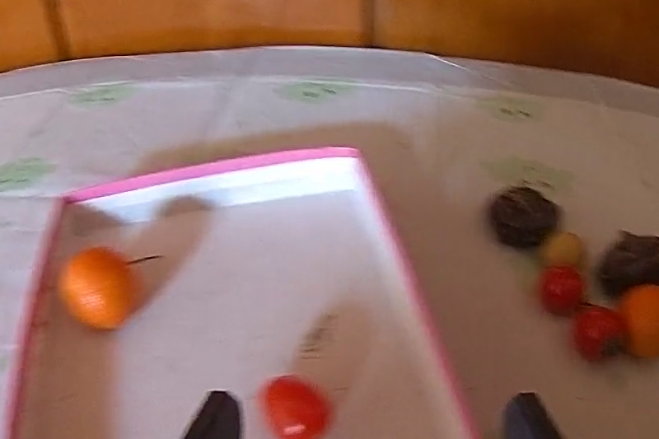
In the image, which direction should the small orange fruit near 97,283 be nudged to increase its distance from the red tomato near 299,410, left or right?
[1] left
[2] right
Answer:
1
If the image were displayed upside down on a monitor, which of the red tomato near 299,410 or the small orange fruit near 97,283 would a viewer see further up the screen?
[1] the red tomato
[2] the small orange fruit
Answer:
1
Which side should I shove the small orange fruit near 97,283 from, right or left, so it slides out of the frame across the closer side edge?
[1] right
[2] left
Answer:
1
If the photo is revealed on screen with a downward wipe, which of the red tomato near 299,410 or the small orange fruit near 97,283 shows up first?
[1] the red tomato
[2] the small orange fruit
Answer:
2
